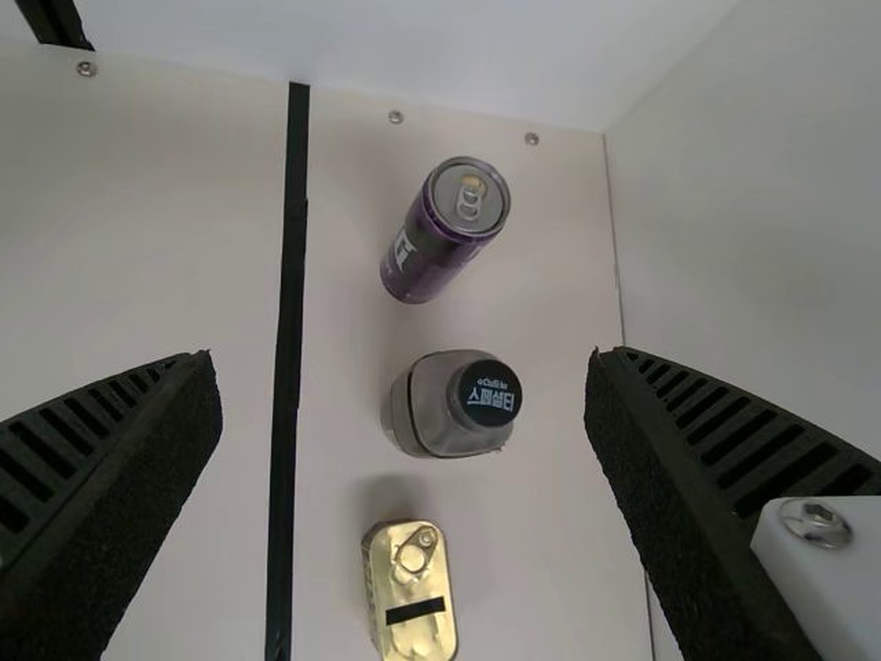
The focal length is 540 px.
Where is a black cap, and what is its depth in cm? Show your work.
Location: (487, 391)
Edges: (489, 360), (489, 426)
Span in the image = 426 - 360 = 66 px
True span ~ 3.6 cm
Depth = focal length * true span / span in the image = 540 * 3.6 / 66 = 29.5 cm
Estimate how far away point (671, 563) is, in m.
0.08
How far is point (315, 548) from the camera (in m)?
0.40
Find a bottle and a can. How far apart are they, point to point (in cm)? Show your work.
Bottle: pixel (450, 406), depth ~ 30.1 cm
Can: pixel (460, 207), depth ~ 33.2 cm
Gap across the image ~ 11.8 cm
Depth gap = 33.2 - 30.1 = 3.1 cm
Total distance = sqrt(gap across the image**2 + depth gap**2) = sqrt(11.8**2 + 3.1**2) = 12.2 cm
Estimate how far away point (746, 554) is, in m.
0.06
